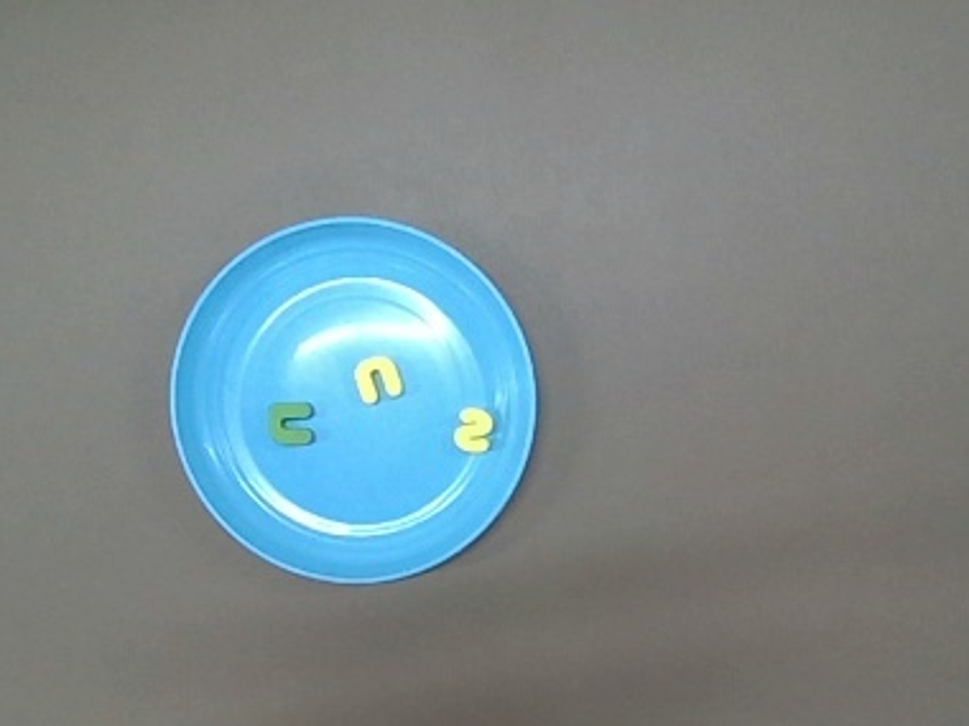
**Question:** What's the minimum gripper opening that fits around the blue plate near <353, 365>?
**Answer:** 0.196 meters

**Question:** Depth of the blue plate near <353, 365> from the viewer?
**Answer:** 0.548 meters

